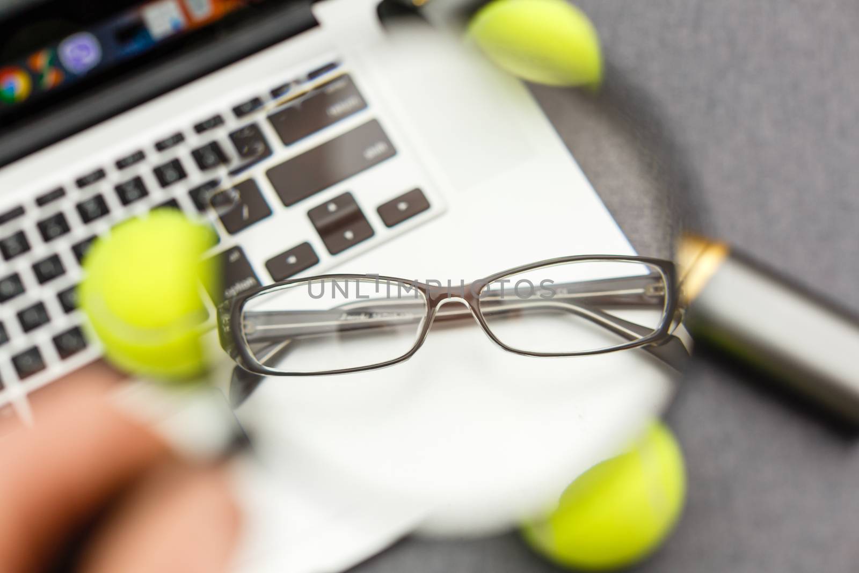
**Question:** Looking at this photo, what's the depth of the eyeglasses at 414,306? Tell me briefly.
**Answer:** It's about 305 millimetres away.

**Question:** Depth estimate for the black keyboard key at 330,162, please. Tell me briefly.
**Answer:** Close to 289 millimetres.

